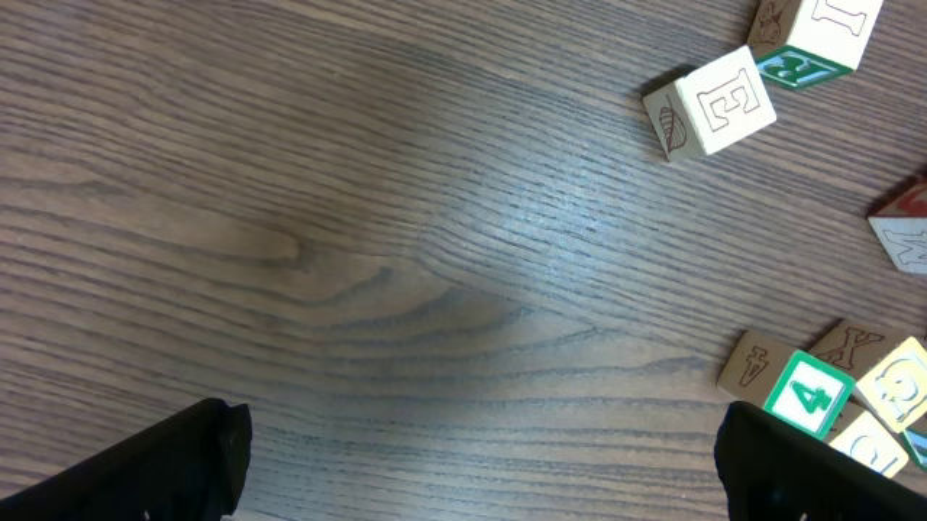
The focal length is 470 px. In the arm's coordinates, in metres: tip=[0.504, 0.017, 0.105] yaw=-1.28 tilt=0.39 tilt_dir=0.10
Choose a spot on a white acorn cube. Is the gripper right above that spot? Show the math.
White acorn cube: at (710, 109)
Where the gripper would land: (443, 321)
Offset right in the image ≈ 0.097 m
Offset up in the image ≈ 0.085 m
Image right, in the arm's axes = (cos(yaw), sin(yaw)) = (cos(-1.28), sin(-1.28)) = (0.287, -0.958)
Image up, in the arm's axes = (-sin(yaw), cos(yaw)) = (0.958, 0.287)
Move = offset right · image right + offset up · image up = 0.097 · (0.287, -0.958) + 0.085 · (0.958, 0.287) = (0.109, -0.069) m
New position = tip + move = (0.504, 0.017) + (0.109, -0.069) = (0.613, -0.052) m
Length of the move = √(0.109² + (-0.069)²) = 0.129 m
Lined up (within 0.02 m)? 0.129 ≥ 0.02, so no
